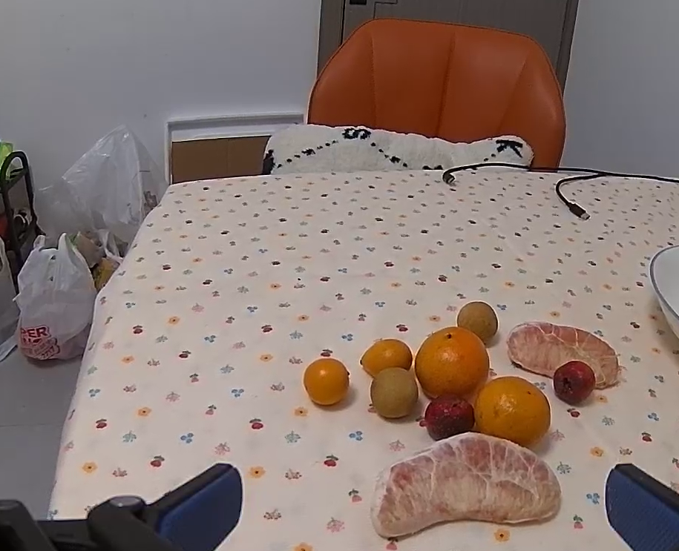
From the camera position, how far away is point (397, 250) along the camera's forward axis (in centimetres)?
45.8

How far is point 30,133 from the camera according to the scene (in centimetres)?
161.0

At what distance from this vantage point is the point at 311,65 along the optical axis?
1.69 meters

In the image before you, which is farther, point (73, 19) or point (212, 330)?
point (73, 19)

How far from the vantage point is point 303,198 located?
55.4 cm

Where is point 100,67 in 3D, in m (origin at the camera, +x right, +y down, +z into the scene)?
(-0.779, -0.673, 1.566)

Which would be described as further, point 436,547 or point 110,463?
point 110,463

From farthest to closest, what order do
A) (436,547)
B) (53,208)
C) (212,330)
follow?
1. (53,208)
2. (212,330)
3. (436,547)

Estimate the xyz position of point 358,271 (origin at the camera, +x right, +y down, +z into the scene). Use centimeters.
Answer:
(1.4, -0.3, 42.5)

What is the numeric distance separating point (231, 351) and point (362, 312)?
0.308ft

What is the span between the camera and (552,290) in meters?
0.41

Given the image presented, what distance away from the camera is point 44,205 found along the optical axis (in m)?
1.53

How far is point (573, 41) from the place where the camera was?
5.612 ft

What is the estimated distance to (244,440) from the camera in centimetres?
27.2

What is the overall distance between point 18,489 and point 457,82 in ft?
4.28

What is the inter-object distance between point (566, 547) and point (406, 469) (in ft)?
0.27

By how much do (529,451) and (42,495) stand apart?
120.8 cm

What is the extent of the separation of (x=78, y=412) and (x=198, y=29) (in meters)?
1.57

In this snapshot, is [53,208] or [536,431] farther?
[53,208]

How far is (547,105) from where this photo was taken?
2.997 ft

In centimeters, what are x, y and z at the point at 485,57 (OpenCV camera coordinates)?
(26.4, -42.5, 97.8)

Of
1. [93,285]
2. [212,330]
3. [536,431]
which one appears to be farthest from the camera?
[93,285]

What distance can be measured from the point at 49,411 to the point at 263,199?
1.09 meters
